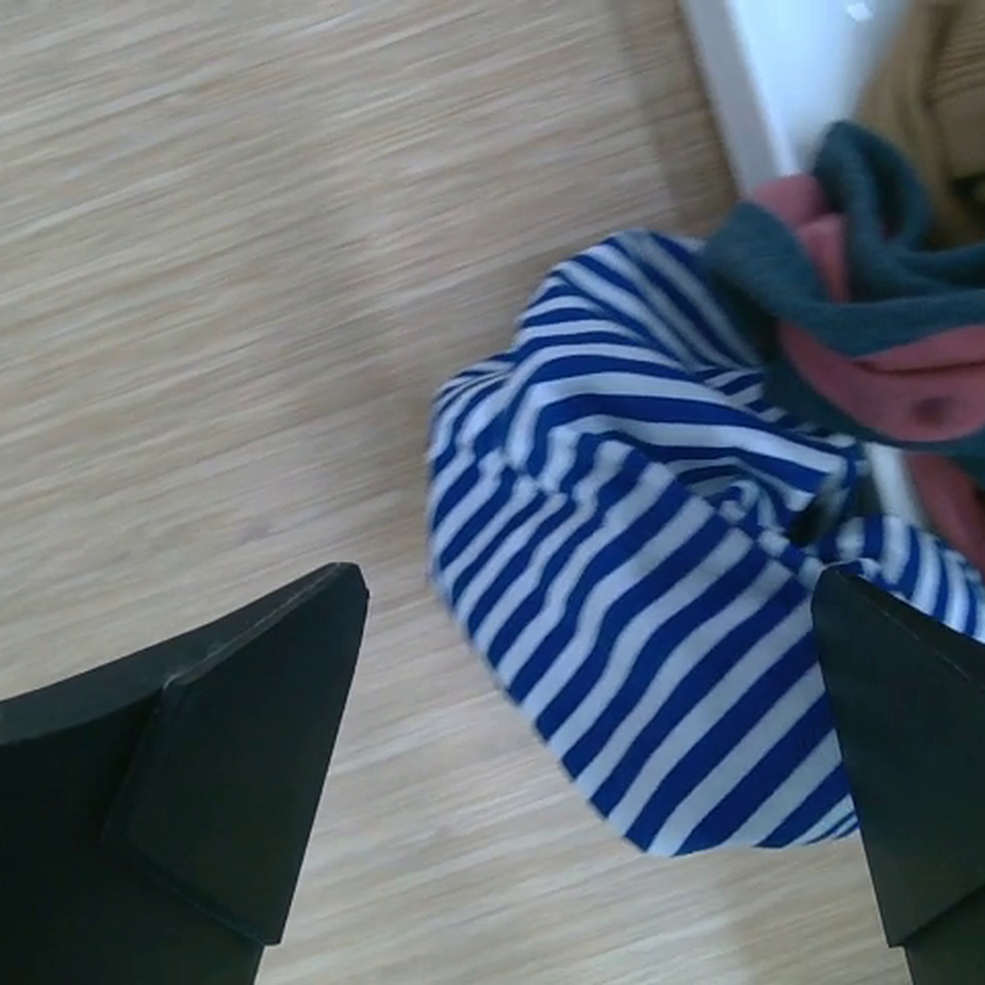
Horizontally, the white tray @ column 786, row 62 is offset from the gripper to the right.
Counting only the direction the gripper points, the white tray is ahead of the jaw tips by 15.2 centimetres.
